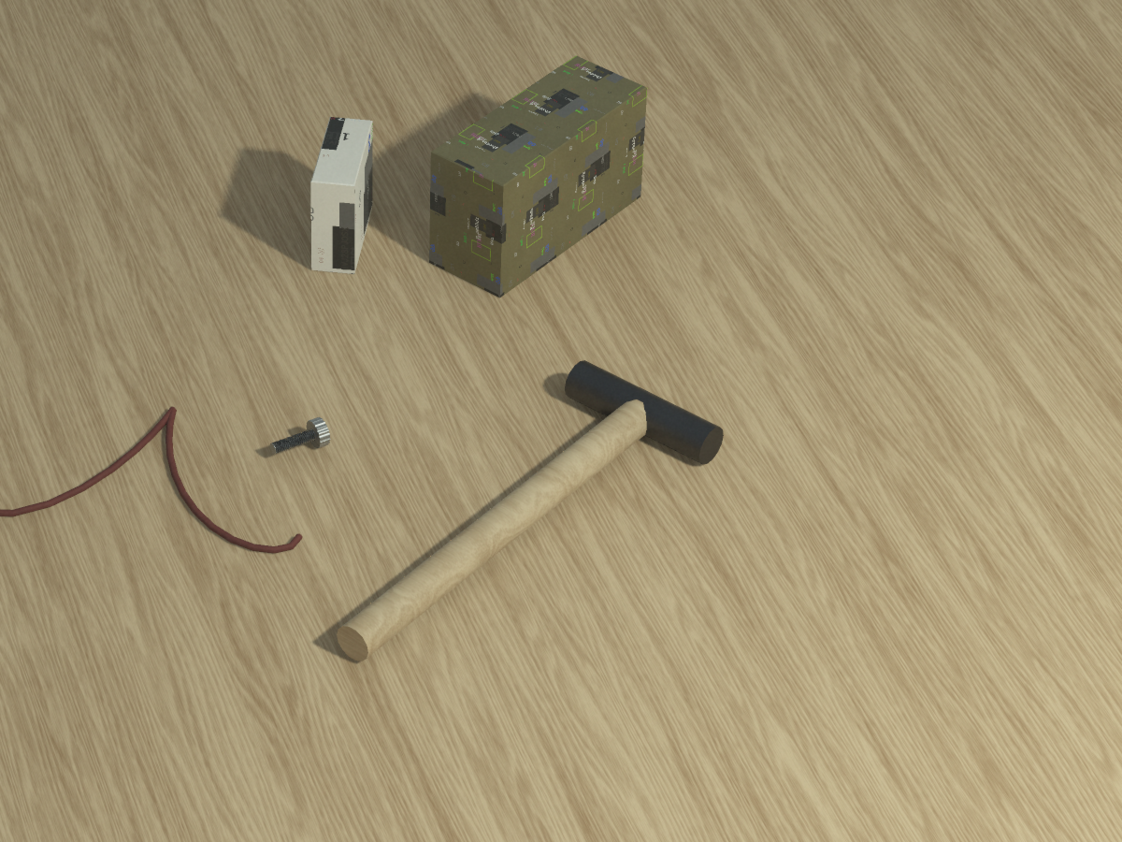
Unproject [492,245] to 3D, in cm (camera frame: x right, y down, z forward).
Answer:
(-4.7, -12.0, 245.0)

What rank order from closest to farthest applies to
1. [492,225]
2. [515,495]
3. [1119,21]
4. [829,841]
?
[829,841] → [515,495] → [492,225] → [1119,21]

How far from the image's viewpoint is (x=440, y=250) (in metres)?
2.486

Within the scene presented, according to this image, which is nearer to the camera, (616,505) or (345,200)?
(616,505)

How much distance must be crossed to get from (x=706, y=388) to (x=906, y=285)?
0.189 meters

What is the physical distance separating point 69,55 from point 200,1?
123 millimetres

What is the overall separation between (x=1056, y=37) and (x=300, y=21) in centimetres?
58.0

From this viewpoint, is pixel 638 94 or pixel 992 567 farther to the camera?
pixel 638 94

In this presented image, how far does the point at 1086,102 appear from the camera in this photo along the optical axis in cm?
269.2

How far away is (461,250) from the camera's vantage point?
247.2cm

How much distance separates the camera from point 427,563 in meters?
2.212

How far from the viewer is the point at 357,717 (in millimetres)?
2139

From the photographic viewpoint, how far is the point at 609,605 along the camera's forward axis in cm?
222.5

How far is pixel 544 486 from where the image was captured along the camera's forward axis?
7.468 ft

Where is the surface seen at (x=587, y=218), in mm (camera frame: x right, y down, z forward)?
(19, -142, 2523)

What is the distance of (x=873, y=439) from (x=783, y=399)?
70 mm

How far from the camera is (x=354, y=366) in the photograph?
2.406 meters
